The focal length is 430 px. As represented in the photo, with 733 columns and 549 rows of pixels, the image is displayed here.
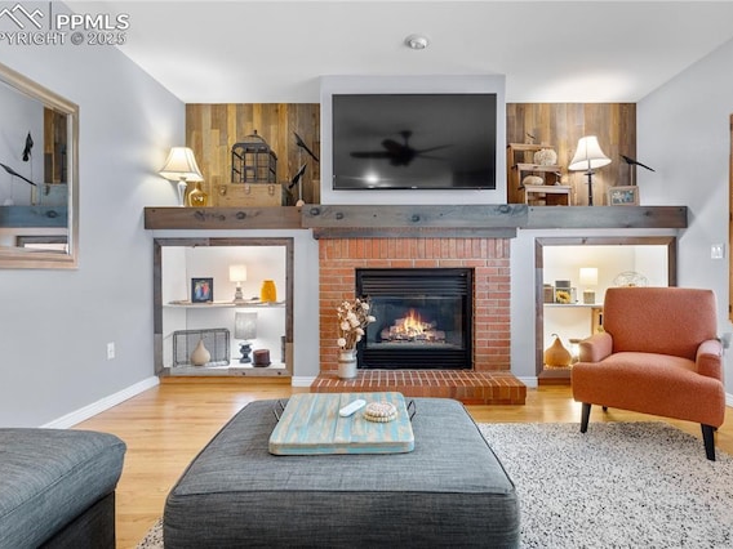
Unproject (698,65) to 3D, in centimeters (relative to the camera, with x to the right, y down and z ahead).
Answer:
(253, -160, 318)

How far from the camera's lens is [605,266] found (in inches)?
152

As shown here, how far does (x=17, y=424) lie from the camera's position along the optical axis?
2.31m

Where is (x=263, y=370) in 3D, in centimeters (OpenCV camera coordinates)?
(-88, 82, 371)

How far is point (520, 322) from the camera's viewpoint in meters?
3.50

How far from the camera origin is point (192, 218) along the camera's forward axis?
3.52 meters

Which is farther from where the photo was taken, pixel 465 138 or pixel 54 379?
pixel 465 138

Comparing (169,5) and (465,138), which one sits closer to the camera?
(169,5)

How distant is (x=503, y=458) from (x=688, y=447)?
3.27 feet

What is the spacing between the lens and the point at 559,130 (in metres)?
4.04

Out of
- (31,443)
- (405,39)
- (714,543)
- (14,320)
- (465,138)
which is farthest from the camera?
(465,138)

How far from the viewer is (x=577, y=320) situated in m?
3.87

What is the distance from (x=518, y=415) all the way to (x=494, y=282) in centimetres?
107

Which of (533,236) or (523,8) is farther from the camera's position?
(533,236)

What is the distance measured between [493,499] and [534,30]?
292 cm

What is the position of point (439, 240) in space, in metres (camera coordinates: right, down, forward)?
(0.59, -0.27, 3.42)

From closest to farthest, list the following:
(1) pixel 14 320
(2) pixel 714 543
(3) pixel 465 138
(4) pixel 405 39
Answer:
(2) pixel 714 543 < (1) pixel 14 320 < (4) pixel 405 39 < (3) pixel 465 138

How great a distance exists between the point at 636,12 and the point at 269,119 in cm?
303

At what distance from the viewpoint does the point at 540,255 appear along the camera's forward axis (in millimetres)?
3518

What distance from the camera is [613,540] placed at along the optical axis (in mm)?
1450

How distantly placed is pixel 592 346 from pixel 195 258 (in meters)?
3.37

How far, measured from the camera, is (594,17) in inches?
105

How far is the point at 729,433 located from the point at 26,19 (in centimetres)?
456
